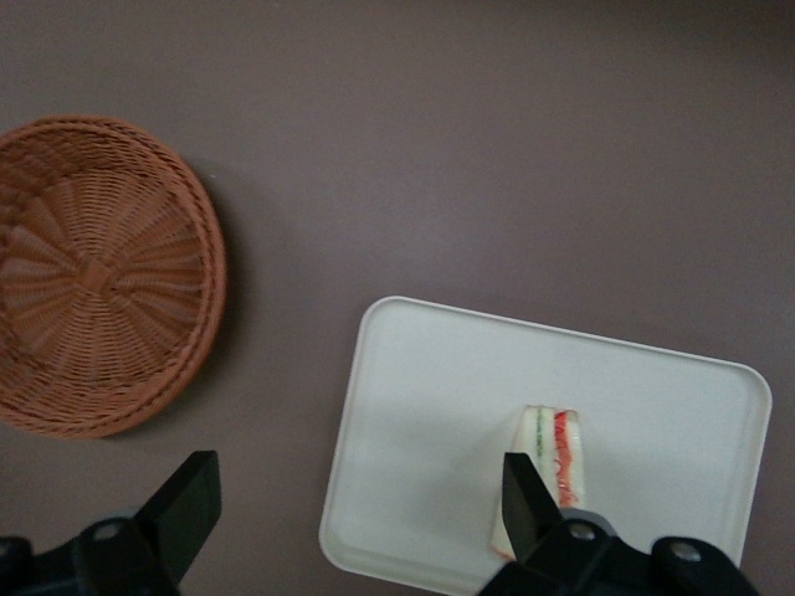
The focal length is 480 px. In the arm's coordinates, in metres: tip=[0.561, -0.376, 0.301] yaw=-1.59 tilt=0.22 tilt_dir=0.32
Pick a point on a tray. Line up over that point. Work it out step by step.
Tray: at (445, 378)
Where the gripper would land: (410, 372)
Gap right in the picture ≈ 0.033 m
Gap up in the picture ≈ -0.005 m
Picture right, in the arm's axes = (cos(yaw), sin(yaw)) = (cos(-1.59), sin(-1.59)) = (-0.019, -1.000)
Picture up, in the arm's axes = (-sin(yaw), cos(yaw)) = (1.000, -0.019)
Move = gap right · picture right + gap up · picture up = 0.033 · (-0.019, -1.000) + (-0.005) · (1.000, -0.019) = (-0.006, -0.033) m
New position = tip + move = (0.561, -0.376) + (-0.006, -0.033) = (0.555, -0.409) m
Length of the move = √((-0.006)² + (-0.033)²) = 0.034 m
Already lined up (within 0.02 m)? 0.034 ≥ 0.02, so no
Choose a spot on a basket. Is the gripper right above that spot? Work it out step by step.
Basket: at (114, 266)
Where the gripper would land: (410, 372)
Gap right in the picture ≈ -0.287 m
Gap up in the picture ≈ 0.107 m
Picture right, in the arm's axes = (cos(yaw), sin(yaw)) = (cos(-1.59), sin(-1.59)) = (-0.019, -1.000)
Picture up, in the arm's axes = (-sin(yaw), cos(yaw)) = (1.000, -0.019)
Move = gap right · picture right + gap up · picture up = -0.287 · (-0.019, -1.000) + 0.107 · (1.000, -0.019) = (0.112, 0.285) m
New position = tip + move = (0.561, -0.376) + (0.112, 0.285) = (0.673, -0.091) m
Length of the move = √(0.112² + 0.285²) = 0.306 m
Lined up (within 0.02 m)? 0.306 ≥ 0.02, so no
